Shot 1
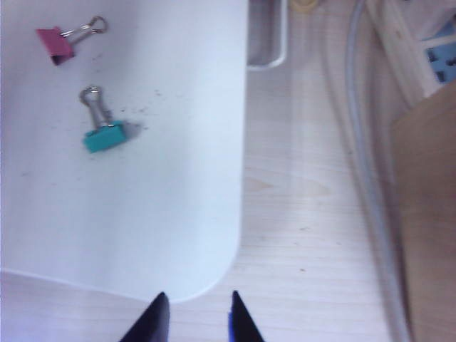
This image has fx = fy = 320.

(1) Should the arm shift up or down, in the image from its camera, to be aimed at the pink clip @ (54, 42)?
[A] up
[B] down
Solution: A
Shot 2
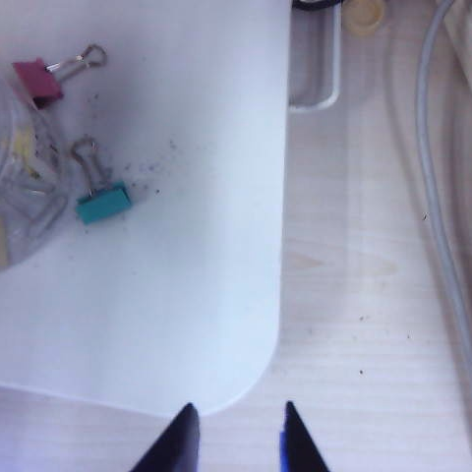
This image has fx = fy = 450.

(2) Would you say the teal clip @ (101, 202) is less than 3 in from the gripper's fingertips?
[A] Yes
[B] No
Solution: B
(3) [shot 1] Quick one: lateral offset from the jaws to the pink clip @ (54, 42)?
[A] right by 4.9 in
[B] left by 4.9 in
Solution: B
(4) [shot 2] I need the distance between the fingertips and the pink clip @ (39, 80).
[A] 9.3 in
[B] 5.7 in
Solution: A
